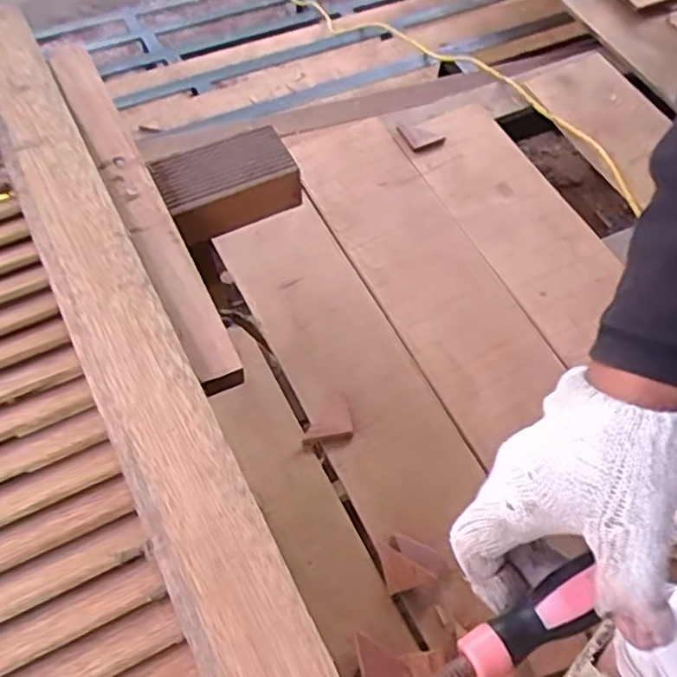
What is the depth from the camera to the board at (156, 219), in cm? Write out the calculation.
Edge pixels: (64, 44), (228, 389)
Real size parallel to the image plane ≈ 29.3 cm
Apparent size = √((228 - 64)² + (389 - 44)²) = 382 px
Focal length ≈ 690 px
Depth = focal length · real size / apparent size = 690 · 29.3 / 382 = 52.9 cm
